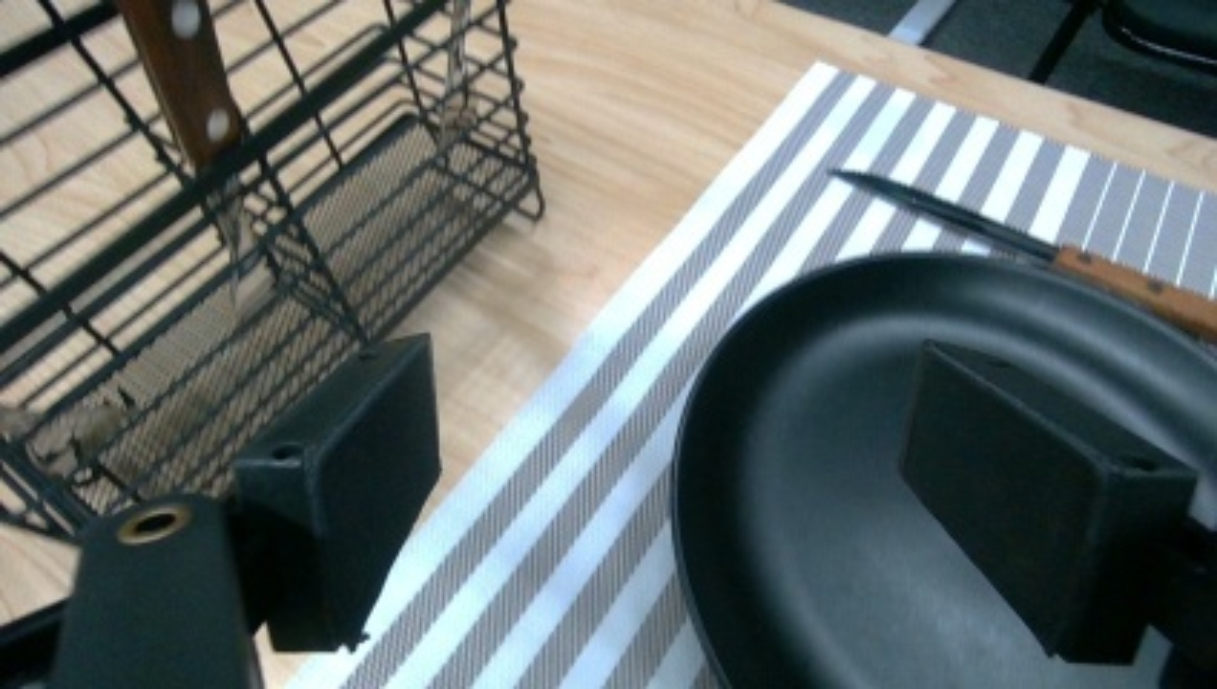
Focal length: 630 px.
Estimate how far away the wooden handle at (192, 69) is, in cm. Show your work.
Physical size: about 1.4 cm
Edges: (152, 87), (220, 58)
Size in pixels = sqrt((220 - 152)^2 + (87 - 58)^2) = 74 px
Distance from the camera = focal length * physical size / size in pixels = 630 * 1.4 / 74 = 11.9 cm
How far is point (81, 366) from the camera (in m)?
0.27
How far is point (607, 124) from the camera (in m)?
0.34
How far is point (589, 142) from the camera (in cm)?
33.4
